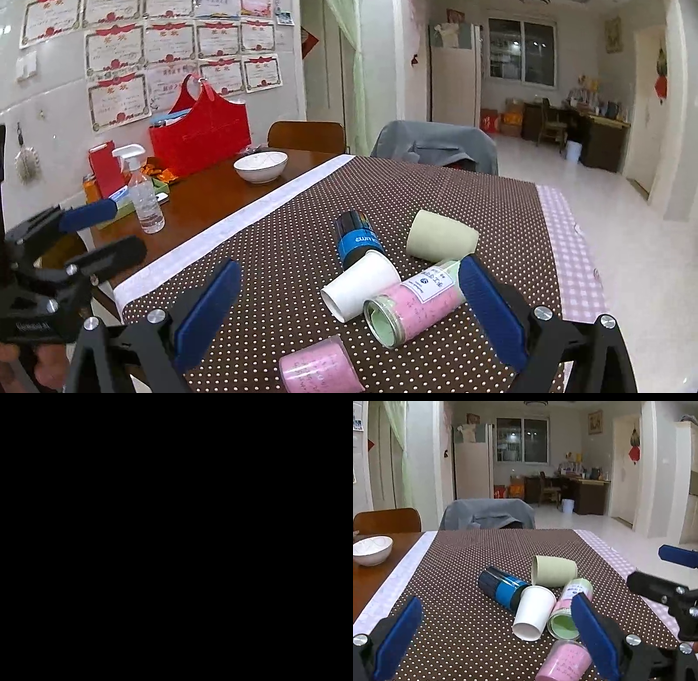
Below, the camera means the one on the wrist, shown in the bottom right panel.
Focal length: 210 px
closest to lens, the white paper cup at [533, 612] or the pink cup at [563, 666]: the pink cup
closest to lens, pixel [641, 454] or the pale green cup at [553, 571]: the pale green cup at [553, 571]
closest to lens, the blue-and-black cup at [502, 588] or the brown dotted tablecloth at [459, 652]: the brown dotted tablecloth
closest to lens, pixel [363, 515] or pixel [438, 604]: pixel [438, 604]
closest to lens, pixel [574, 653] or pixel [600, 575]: pixel [574, 653]
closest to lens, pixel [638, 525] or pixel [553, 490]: pixel [638, 525]
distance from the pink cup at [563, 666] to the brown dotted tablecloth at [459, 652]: 177 mm
